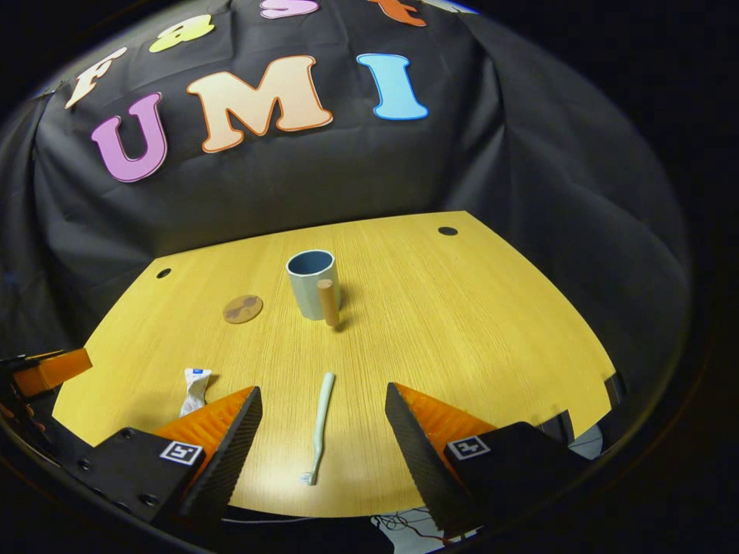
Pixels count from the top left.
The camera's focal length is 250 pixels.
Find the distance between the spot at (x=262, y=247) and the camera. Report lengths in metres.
I'd say 0.630 metres.
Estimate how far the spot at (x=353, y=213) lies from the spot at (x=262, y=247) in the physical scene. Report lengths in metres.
Estimated: 0.291 metres.
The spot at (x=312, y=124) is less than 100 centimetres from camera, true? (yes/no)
yes
